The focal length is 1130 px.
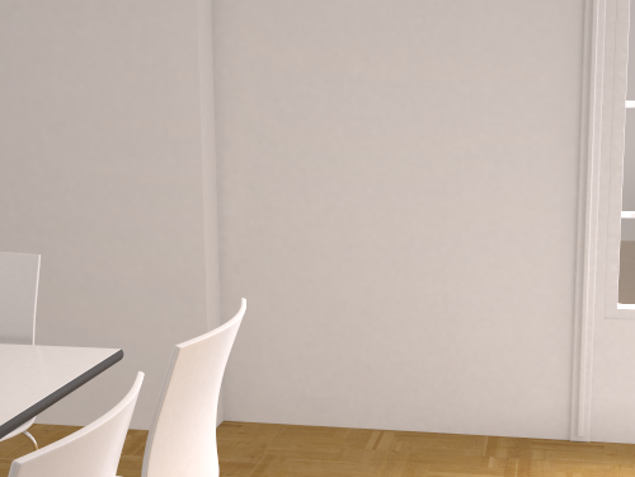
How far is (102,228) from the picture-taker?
4508 mm

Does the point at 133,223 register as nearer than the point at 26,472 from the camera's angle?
No

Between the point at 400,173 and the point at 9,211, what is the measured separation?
62.8 inches

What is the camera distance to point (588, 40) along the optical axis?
13.7ft

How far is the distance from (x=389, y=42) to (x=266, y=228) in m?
0.88

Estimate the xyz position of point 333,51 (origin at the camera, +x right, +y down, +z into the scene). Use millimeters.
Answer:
(60, -719, 4398)

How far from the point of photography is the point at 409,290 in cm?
447

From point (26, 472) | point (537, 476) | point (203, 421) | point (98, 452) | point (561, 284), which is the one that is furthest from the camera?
point (561, 284)

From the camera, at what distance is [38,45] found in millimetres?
4453

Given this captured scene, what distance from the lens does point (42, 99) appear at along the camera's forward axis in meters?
4.48

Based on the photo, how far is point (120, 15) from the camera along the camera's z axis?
437cm

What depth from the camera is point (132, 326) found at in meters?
4.54

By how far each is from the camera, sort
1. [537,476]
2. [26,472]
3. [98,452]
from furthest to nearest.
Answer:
1. [537,476]
2. [98,452]
3. [26,472]

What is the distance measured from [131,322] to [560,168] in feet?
5.89

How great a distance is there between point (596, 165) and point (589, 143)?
0.09 meters

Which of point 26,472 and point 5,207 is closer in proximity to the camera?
point 26,472

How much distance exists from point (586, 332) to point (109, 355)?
6.92ft

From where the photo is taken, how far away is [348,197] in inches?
176

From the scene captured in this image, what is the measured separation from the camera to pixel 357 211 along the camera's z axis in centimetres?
447

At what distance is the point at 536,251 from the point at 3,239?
2.15 metres

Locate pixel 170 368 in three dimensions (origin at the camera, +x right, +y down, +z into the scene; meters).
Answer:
(-0.28, 0.25, 2.14)

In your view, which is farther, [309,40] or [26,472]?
[309,40]

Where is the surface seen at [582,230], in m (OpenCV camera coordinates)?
(1.00, -0.03, 4.28)
